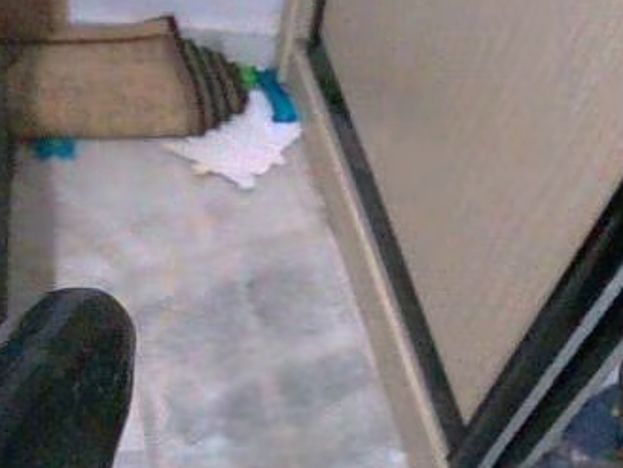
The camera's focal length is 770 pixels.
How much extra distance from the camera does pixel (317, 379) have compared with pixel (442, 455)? Roughly 13.2cm.
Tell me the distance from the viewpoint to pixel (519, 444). That's 74.4cm.
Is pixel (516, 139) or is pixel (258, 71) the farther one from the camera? pixel (258, 71)
